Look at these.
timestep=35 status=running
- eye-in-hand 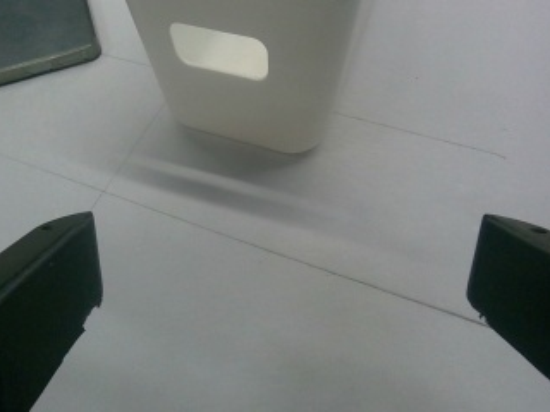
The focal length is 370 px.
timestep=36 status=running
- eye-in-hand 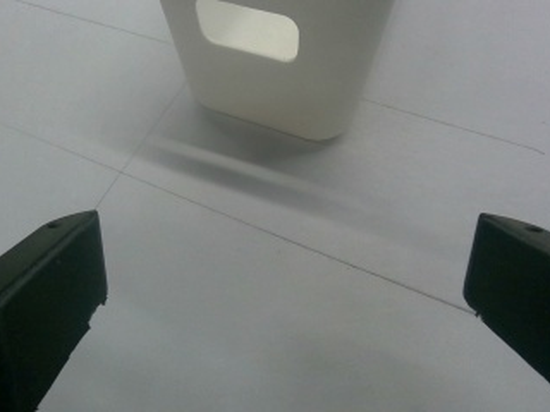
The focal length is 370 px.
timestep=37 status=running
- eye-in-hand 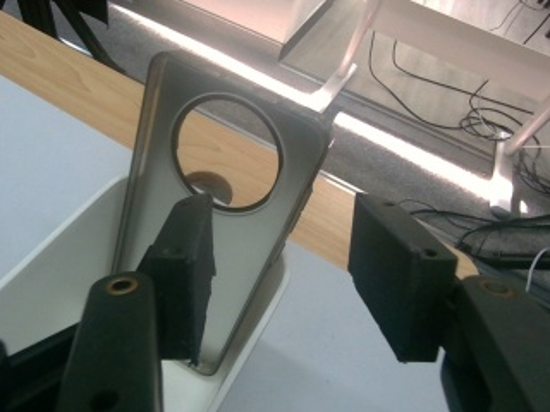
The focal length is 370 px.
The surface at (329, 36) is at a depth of 191 cm.
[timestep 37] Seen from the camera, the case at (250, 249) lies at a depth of 17 cm.
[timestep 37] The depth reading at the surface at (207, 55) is 155 cm.
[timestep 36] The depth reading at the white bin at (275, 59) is 15 cm.
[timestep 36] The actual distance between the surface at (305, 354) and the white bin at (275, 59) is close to 12 cm.
